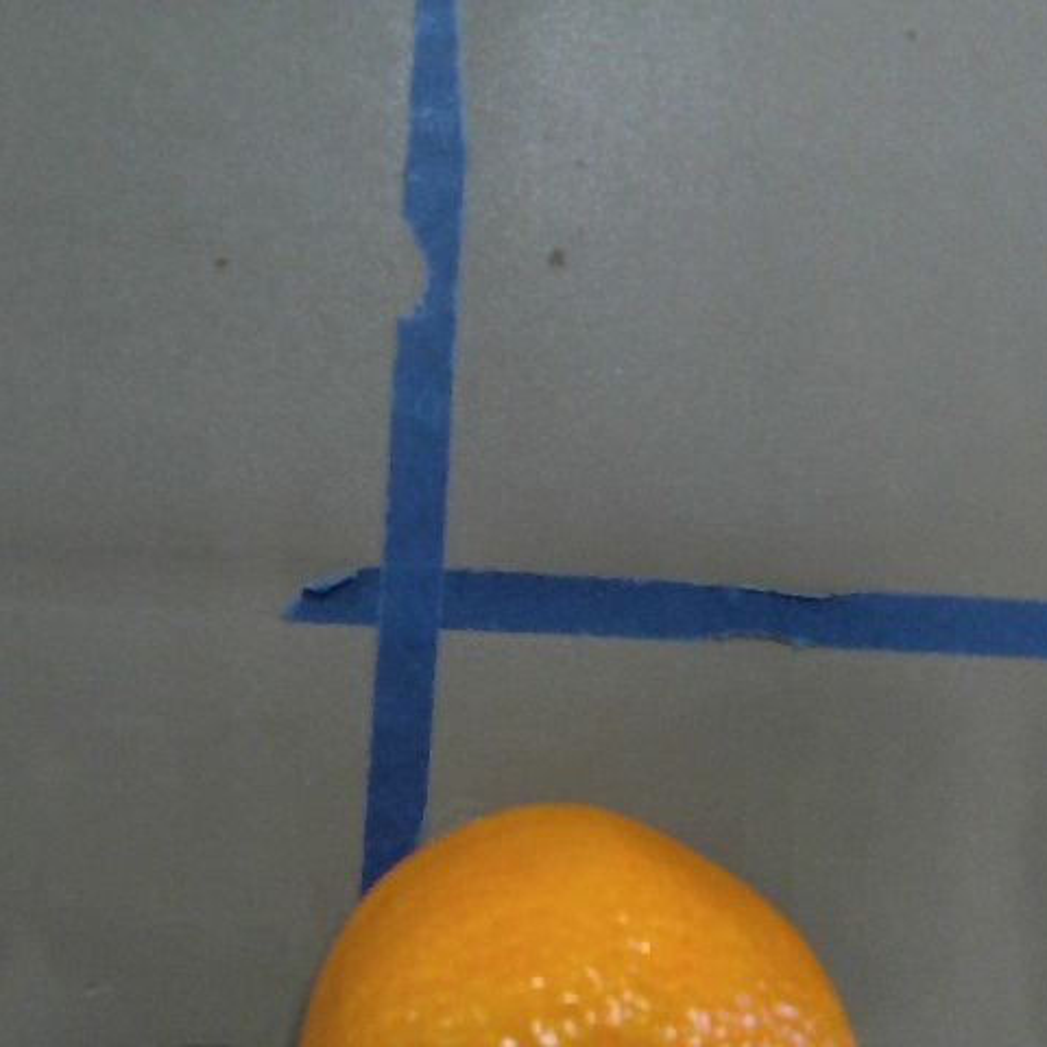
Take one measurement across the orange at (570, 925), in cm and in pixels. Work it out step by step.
Real size ≈ 5.8 cm
Opposite edges: (347, 925), (790, 925)
Size in the image = 790 - 347 = 443 px
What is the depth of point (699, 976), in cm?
11.5
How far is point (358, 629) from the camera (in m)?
0.16
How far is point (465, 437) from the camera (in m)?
0.16
